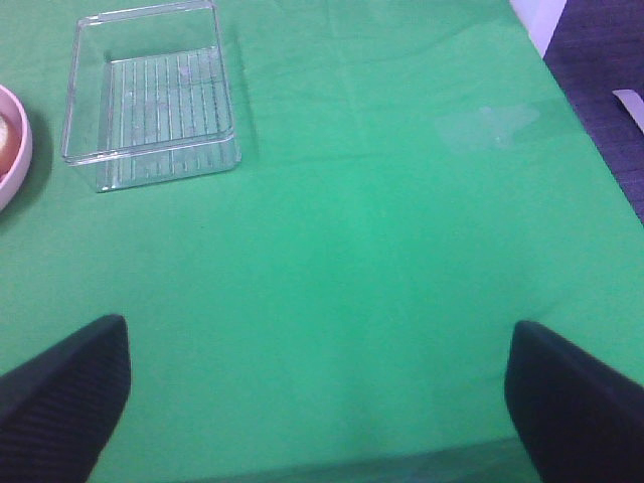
Input: For the surface at (260, 134) and the surface at (249, 399), which is farther from the camera?
Output: the surface at (260, 134)
Input: For the surface at (304, 255) and the surface at (140, 83), which is farther from the camera?
Output: the surface at (140, 83)
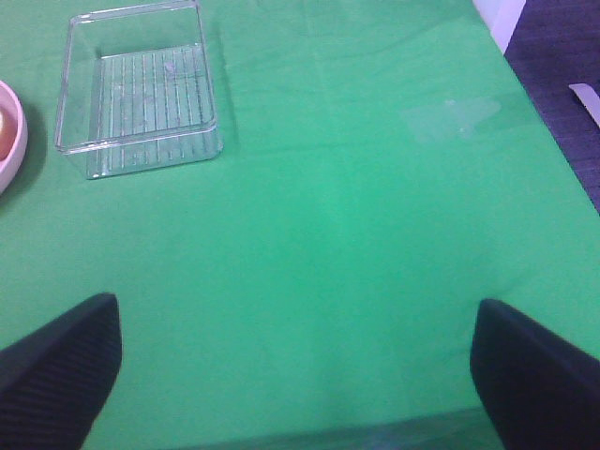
Input: For the surface at (259, 415) and the surface at (37, 79), which is farther from the camera?
Output: the surface at (37, 79)
Input: For the surface at (214, 52) and the surface at (447, 339), which is farther from the camera?
Output: the surface at (214, 52)
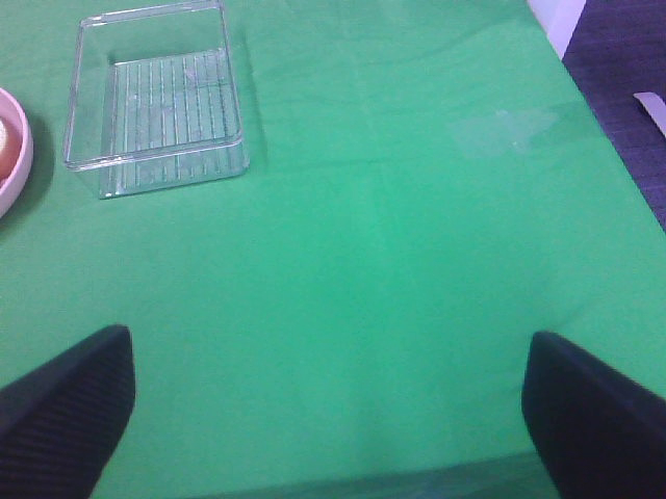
Input: For the surface at (642, 31) and the surface at (158, 347), which is farther from the camera?
Output: the surface at (642, 31)
Input: For the surface at (402, 255) and the surface at (60, 464), which is farther from the camera?
Output: the surface at (402, 255)
